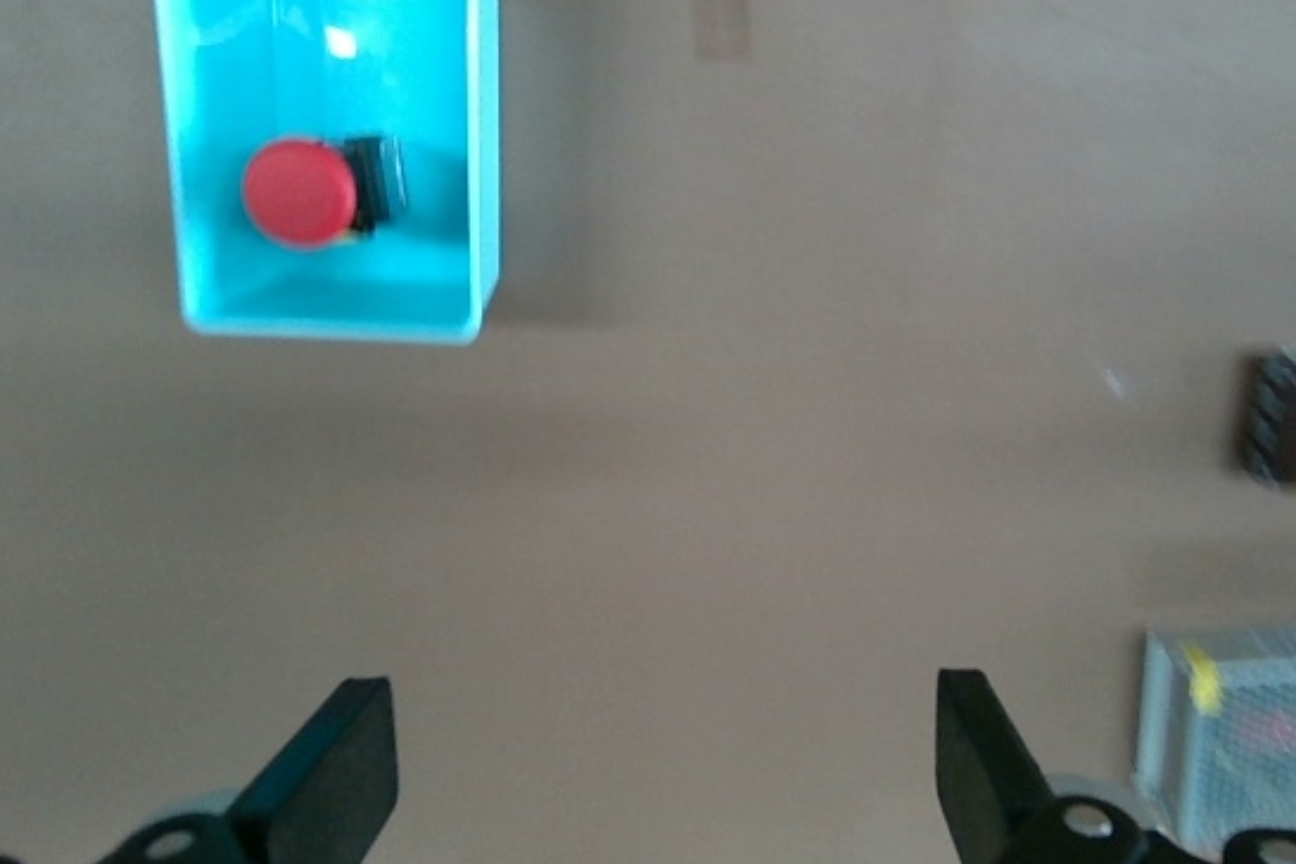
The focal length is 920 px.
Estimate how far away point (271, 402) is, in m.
0.417
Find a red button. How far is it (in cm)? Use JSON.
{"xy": [297, 183], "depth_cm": 32.0}
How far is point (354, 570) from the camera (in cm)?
43.8
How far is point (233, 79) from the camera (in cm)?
35.5
